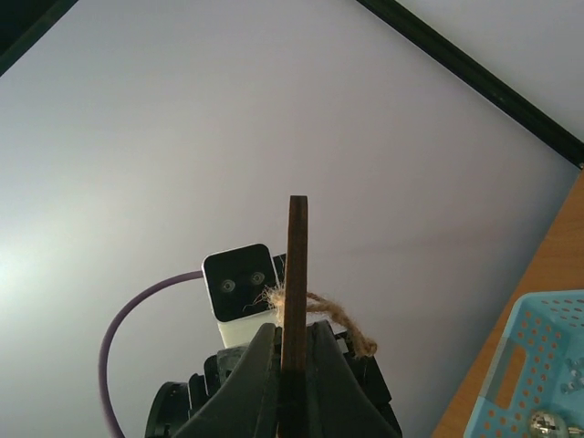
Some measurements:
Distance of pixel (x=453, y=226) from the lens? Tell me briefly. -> Around 0.676 m.
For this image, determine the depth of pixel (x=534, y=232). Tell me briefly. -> Roughly 0.695 m.
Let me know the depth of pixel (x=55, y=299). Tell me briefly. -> 0.567 m, roughly.
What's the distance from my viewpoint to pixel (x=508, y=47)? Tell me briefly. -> Roughly 0.625 m from the viewpoint.
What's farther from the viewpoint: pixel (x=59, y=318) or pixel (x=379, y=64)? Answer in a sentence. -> It's pixel (x=379, y=64).
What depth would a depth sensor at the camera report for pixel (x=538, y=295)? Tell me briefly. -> 0.438 m.
